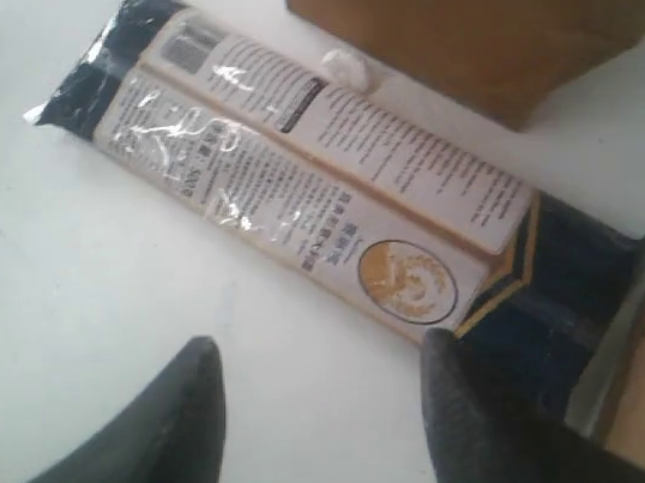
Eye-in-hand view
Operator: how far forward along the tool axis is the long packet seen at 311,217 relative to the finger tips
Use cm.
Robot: 15.8 cm.
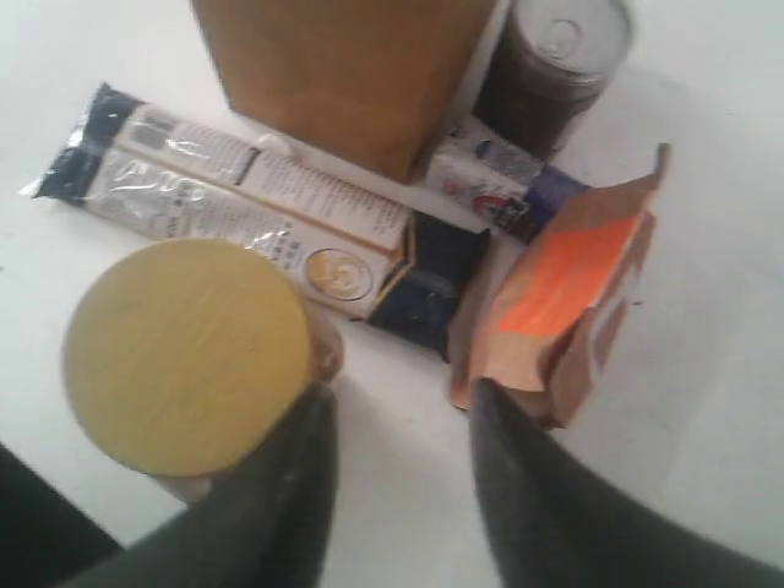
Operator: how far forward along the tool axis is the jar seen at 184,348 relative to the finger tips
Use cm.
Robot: 10.5 cm.
